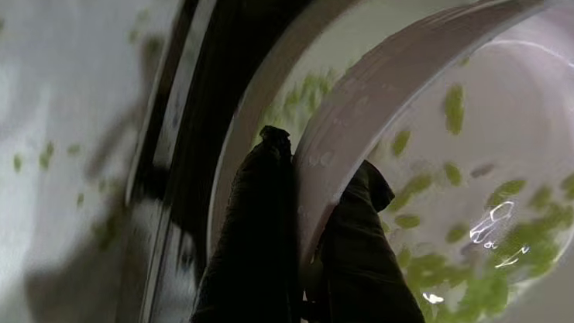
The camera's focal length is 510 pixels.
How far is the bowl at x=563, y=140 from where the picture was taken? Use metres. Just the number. 0.17
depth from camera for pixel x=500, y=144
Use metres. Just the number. 0.17
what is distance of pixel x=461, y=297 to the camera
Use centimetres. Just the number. 18
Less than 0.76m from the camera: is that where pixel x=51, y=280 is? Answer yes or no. Yes
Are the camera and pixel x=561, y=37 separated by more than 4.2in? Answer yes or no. Yes
